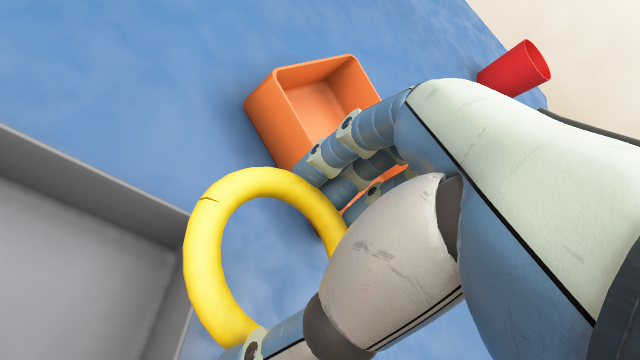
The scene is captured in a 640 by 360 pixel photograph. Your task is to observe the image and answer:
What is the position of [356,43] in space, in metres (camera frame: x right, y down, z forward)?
(0.045, -0.167, 0.522)

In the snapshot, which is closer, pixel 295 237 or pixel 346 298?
pixel 346 298

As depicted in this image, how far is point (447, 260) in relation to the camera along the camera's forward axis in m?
0.074

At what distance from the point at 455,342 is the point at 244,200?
1.133 feet

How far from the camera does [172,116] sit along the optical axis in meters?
0.315

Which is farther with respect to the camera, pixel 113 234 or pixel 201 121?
pixel 201 121

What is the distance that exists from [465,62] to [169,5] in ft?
1.730

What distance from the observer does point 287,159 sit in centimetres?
34.6

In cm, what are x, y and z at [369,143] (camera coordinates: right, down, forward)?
(1.6, -1.2, 14.2)

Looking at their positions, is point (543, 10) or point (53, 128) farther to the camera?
point (543, 10)

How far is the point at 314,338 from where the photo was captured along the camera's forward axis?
0.304 ft

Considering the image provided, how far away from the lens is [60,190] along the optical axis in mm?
229

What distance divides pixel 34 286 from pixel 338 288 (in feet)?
0.665

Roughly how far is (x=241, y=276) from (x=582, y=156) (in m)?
0.265

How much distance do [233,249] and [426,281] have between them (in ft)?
0.797

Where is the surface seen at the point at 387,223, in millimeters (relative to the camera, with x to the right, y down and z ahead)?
(13, 8, 80)

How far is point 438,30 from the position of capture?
70.5 cm

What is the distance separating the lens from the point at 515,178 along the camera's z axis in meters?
0.065

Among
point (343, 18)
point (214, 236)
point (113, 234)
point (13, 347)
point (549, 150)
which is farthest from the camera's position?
point (343, 18)

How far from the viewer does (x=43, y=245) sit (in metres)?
0.228

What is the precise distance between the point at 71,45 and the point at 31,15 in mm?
28

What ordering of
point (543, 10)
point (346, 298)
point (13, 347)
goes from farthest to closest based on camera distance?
point (543, 10), point (13, 347), point (346, 298)

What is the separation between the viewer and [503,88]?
0.693m
